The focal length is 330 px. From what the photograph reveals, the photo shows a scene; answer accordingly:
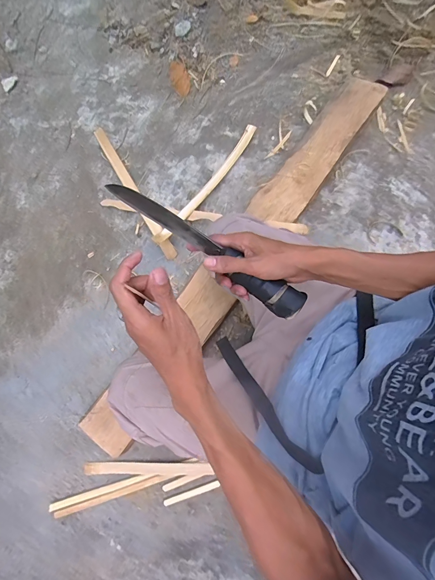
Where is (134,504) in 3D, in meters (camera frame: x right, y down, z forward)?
(-0.182, 0.472, 0.720)

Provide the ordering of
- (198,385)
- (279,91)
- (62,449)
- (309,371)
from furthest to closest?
(279,91)
(62,449)
(309,371)
(198,385)

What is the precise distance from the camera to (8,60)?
94.8 cm

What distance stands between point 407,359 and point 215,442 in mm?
206

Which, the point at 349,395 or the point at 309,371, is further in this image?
the point at 309,371

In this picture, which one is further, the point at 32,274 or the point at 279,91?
the point at 279,91

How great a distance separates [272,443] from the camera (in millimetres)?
476

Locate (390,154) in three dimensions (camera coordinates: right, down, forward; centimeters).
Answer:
(46.8, -36.6, 88.5)

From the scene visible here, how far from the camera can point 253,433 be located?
0.497 metres

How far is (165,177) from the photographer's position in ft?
2.926

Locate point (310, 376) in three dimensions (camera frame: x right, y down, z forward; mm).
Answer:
(127, 119, 447)

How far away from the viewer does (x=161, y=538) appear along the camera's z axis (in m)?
0.710

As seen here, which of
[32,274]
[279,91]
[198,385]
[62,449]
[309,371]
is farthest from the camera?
[279,91]

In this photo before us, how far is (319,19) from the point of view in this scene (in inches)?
37.42

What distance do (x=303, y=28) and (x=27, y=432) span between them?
4.310ft

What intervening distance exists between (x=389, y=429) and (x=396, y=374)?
0.060 meters

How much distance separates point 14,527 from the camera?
0.717m

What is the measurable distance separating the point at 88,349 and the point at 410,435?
2.306ft

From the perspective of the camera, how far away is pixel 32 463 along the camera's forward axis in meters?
0.746

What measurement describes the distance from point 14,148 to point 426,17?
1.241 metres

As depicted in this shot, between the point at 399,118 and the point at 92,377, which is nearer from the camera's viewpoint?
the point at 92,377

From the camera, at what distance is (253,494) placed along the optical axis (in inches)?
12.52

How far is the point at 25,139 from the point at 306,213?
79.6cm
